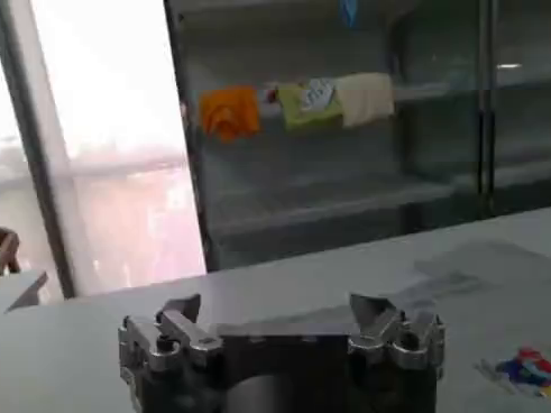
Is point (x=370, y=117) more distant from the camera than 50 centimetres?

Yes

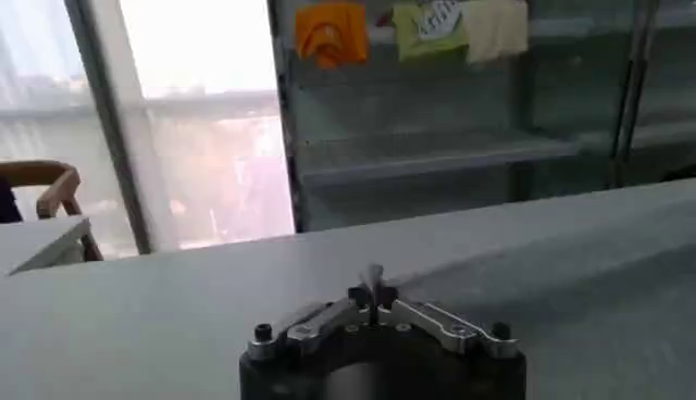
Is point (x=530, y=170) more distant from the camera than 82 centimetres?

Yes

